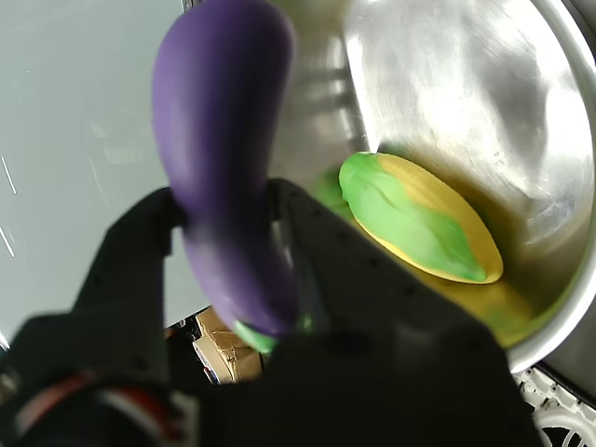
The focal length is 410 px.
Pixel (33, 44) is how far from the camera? 28.9 centimeters
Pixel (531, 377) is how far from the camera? 21.8 centimeters
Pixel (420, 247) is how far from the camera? 20.8 centimeters
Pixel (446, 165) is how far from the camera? 22.1 centimeters
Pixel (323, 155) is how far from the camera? 25.9 centimeters
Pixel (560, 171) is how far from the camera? 16.3 centimeters
